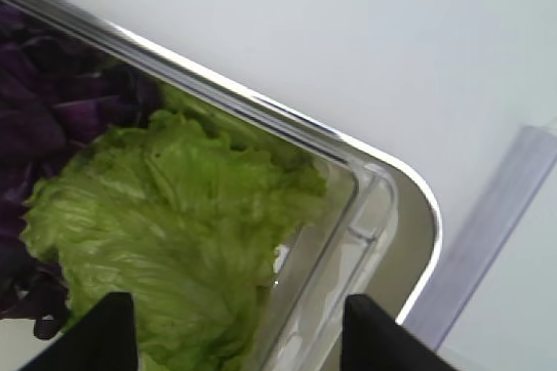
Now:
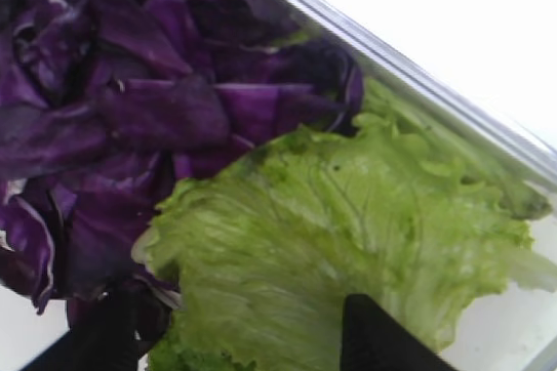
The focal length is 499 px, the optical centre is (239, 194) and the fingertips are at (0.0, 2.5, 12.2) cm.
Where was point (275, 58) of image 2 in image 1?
[98, 80]
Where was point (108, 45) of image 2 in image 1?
out of view
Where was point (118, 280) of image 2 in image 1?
[23, 273]
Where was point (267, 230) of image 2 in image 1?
[108, 208]
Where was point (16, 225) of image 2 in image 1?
out of view
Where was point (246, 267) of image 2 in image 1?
[103, 240]
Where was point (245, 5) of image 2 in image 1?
[58, 46]
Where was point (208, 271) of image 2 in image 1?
[76, 248]
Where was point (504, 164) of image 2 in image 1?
[271, 133]
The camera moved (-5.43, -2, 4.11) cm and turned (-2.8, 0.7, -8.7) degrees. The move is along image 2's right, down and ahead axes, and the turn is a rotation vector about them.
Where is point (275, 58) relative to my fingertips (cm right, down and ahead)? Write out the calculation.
Match in image 1: (98, 80)
Lens distortion: small
With the camera's turn undone = (98, 80) rotated by (2.8, -0.7, 8.7) degrees = (111, 33)
Parallax in x = 111 - 275 = -164 px
Pixels from centre = 111 - 239 = -128 px
Depth = (focal length * move right - pixels from centre * move ahead) / parallax = (499 * (-5.43) - (-128) * 4.11) / (-164) = (-2709.57 - (-526.08)) / (-164) = -2183.49 / (-164) = 13.3 cm
Right of the camera = (x - centre x) * depth / focal length = (275 - 239) * 13.3 / 499 = 1.0 cm
Down from the camera = (y - centre y) * depth / focal length = (58 - 194) * 13.3 / 499 = -3.6 cm
Offset = (right, down, depth) - fingertips = (1.0, -3.6, 13.3) - (0.0, 2.5, 12.2) = (1.0, -6.1, 1.1) cm
Would closing now pinch that exact spot? no
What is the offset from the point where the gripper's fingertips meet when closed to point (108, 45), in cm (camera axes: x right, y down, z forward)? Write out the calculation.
Match in image 1: out of view, so can't triangulate
Estimated depth ~ 13.6 cm
Right of the camera = (x - centre x) * depth / focal length = (108 - 239) * 13.6 / 499 = -3.6 cm
Down from the camera = (y - centre y) * depth / focal length = (45 - 194) * 13.6 / 499 = -4.1 cm
Offset = (right, down, depth) - fingertips = (-3.6, -4.1, 13.6) - (0.0, 2.5, 12.2) = (-3.6, -6.6, 1.4) cm
Would closing now pinch that exact spot? no
